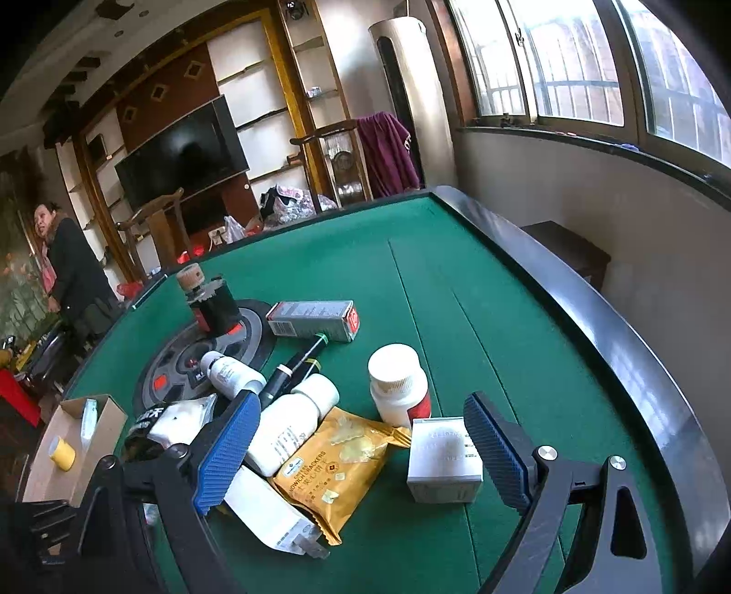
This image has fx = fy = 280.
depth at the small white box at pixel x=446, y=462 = 4.3 in.
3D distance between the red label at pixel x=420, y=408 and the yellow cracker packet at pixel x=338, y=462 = 2.3 in.
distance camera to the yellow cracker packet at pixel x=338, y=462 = 5.6 in.
